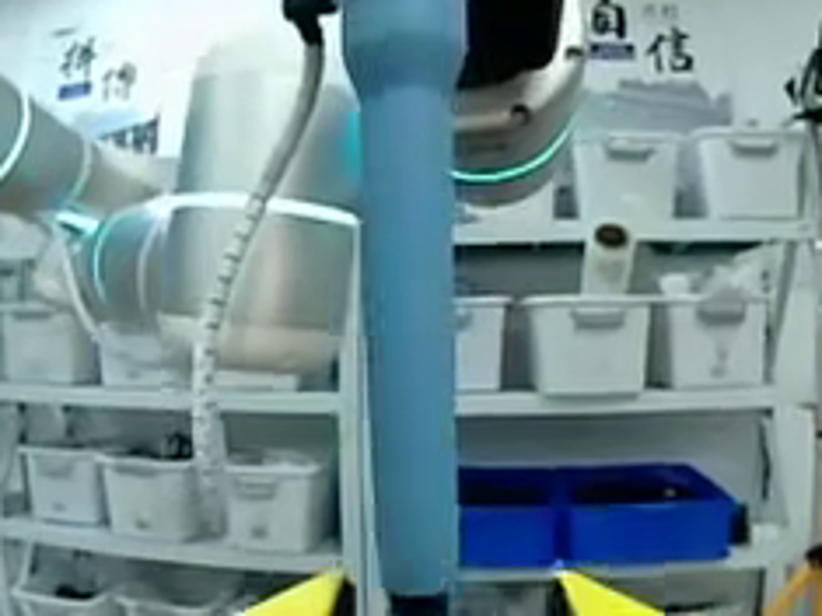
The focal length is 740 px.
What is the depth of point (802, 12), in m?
2.283
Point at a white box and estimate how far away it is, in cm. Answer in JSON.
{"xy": [592, 337], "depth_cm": 168.0}
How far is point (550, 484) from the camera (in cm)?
215.1
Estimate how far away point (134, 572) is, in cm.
205.1
